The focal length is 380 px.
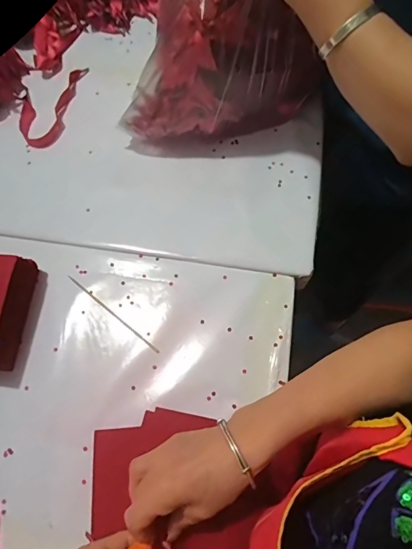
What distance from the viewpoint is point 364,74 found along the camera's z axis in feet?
1.191

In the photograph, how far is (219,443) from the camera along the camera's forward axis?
31.5cm

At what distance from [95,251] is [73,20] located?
0.465m

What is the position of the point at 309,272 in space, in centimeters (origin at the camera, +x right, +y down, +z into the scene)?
(13.8, -0.2, 51.5)

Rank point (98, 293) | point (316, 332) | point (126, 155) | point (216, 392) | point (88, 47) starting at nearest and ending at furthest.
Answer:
point (216, 392)
point (98, 293)
point (126, 155)
point (88, 47)
point (316, 332)

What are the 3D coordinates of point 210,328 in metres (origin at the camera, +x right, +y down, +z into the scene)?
(0.006, 0.070, 0.500)

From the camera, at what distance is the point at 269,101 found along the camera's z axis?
1.759 ft

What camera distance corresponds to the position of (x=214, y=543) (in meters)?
0.358

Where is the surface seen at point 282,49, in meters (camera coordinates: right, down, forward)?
(0.094, -0.277, 0.473)

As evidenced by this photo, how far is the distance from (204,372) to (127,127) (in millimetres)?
365

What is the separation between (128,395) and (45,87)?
525mm

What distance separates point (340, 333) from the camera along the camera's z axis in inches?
52.38

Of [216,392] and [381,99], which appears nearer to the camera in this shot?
[381,99]

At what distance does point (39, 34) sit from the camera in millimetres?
679

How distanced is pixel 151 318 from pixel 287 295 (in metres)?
0.184

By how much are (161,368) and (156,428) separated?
0.236 feet

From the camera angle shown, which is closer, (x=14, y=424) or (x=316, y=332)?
(x=14, y=424)

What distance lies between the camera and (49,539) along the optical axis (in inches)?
16.90

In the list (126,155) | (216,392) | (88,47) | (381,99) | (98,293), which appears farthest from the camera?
(88,47)

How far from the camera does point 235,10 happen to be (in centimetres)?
40.9

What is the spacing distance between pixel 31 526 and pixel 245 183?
508 mm

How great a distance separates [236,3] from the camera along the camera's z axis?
15.91 inches

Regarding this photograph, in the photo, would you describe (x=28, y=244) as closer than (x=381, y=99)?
No
